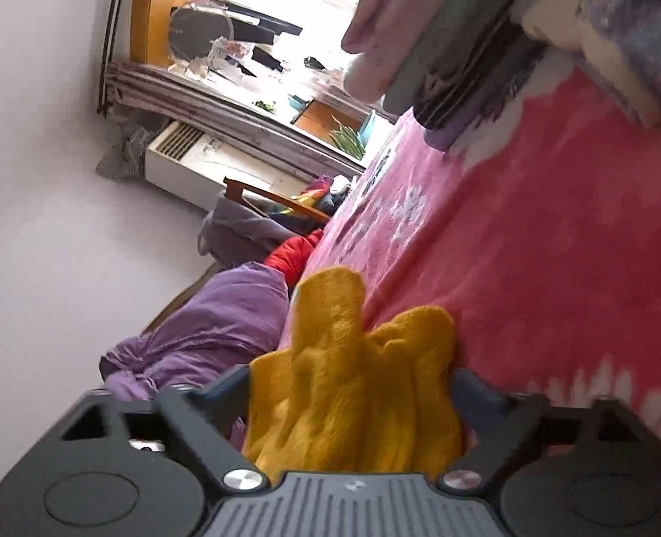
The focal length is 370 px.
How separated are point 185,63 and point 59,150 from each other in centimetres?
110.8

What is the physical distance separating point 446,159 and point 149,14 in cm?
247.8

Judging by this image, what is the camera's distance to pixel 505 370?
14.2 cm

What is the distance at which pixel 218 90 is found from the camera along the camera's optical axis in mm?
2159

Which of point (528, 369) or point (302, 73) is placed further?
point (302, 73)

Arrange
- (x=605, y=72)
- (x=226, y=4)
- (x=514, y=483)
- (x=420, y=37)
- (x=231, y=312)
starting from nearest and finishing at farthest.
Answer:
(x=514, y=483), (x=605, y=72), (x=420, y=37), (x=231, y=312), (x=226, y=4)

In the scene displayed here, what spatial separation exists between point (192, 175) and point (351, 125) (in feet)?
4.963

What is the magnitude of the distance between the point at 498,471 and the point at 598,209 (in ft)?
0.394

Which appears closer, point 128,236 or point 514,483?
point 514,483

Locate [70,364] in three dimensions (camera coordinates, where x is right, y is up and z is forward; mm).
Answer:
(-1281, -446, 1459)

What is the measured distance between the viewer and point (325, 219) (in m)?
1.565

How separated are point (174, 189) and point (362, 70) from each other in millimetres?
2138

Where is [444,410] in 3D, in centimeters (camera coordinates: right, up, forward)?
(4.8, -6.1, 14.6)

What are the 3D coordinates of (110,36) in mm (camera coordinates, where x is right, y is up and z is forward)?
(-1511, 1570, 1839)

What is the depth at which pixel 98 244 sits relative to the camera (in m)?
1.856

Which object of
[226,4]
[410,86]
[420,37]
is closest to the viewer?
[420,37]

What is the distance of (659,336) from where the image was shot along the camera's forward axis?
0.251 ft

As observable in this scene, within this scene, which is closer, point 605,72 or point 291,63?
point 605,72

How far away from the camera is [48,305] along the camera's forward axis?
1.542m

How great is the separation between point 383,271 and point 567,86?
9.55 inches

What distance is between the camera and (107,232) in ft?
6.277

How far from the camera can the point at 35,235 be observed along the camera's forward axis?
1678mm

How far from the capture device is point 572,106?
0.163m
